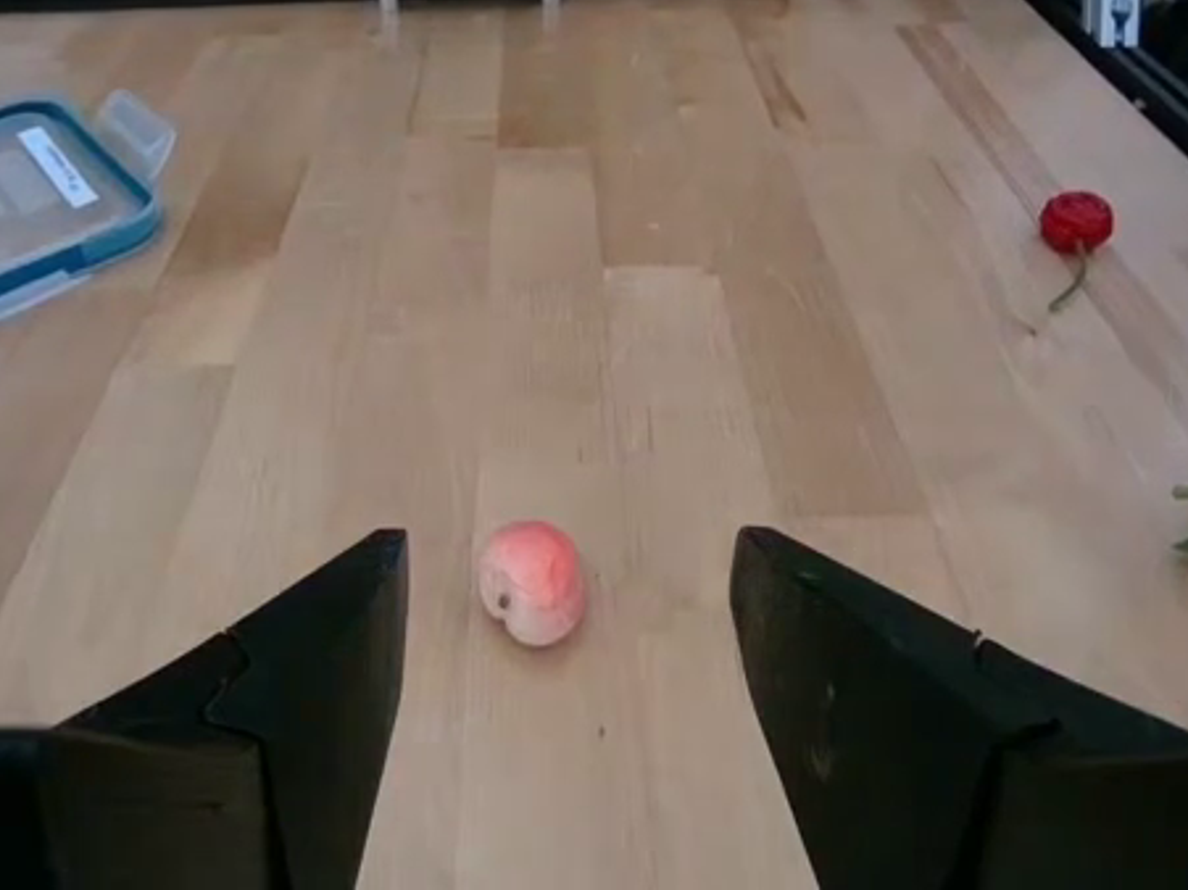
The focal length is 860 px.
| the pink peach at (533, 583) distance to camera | 225 mm |
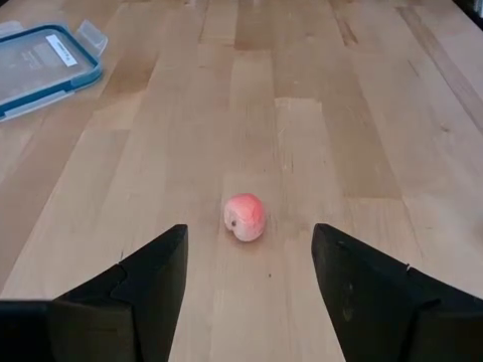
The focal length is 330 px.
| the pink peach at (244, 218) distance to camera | 219 mm |
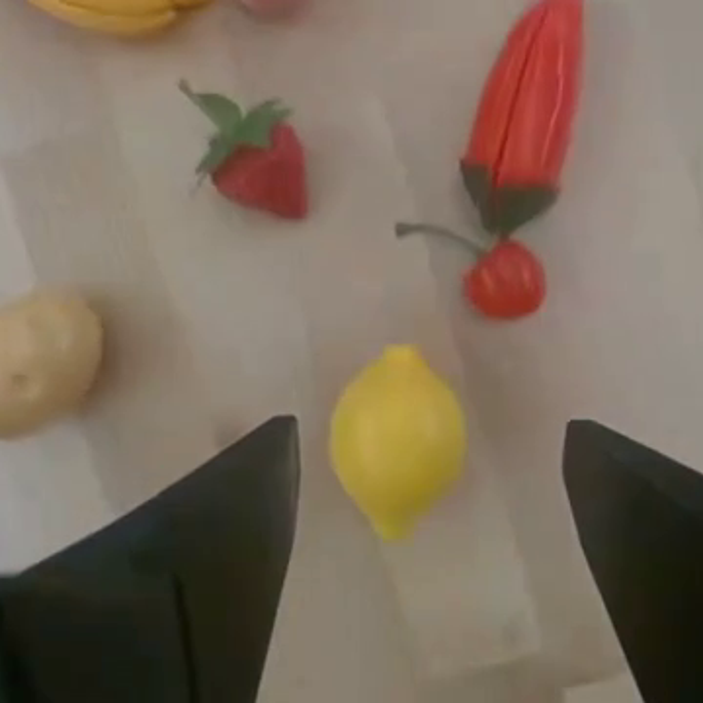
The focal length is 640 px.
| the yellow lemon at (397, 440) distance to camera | 186 mm |
